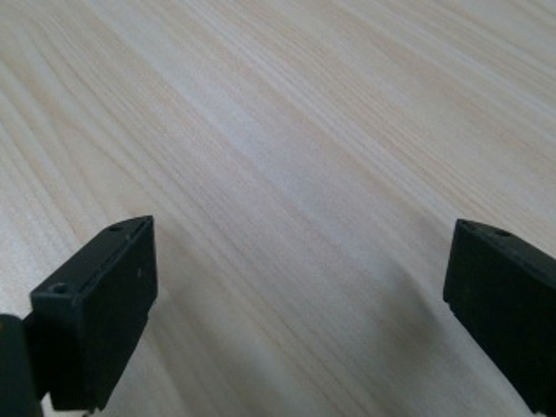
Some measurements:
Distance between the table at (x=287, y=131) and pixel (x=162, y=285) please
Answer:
67 mm
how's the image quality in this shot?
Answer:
a bit soft and grainy, but evenly lit
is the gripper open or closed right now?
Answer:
The gripper is open, with a wide gap between its two fingers.
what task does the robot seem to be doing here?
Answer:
no clear task, nothing being handled
